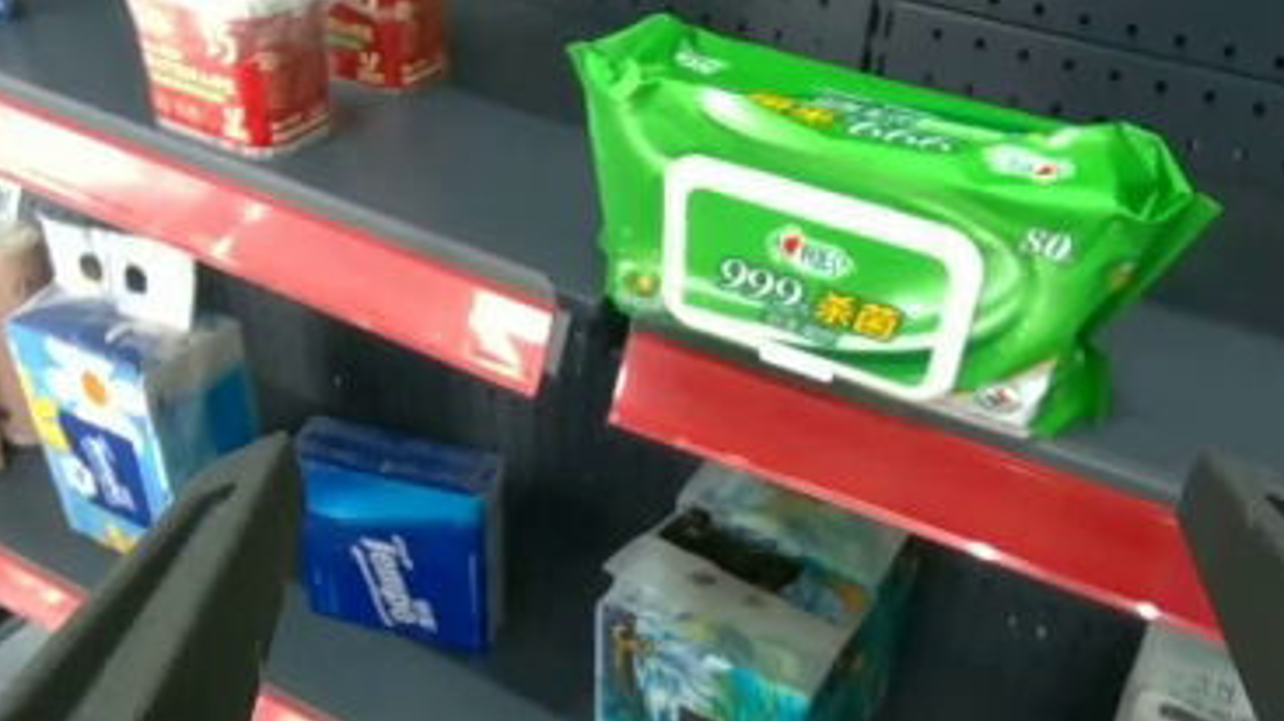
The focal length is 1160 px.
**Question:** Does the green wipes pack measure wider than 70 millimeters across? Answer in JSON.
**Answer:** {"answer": true}

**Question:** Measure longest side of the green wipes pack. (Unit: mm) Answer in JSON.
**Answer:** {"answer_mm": 194}

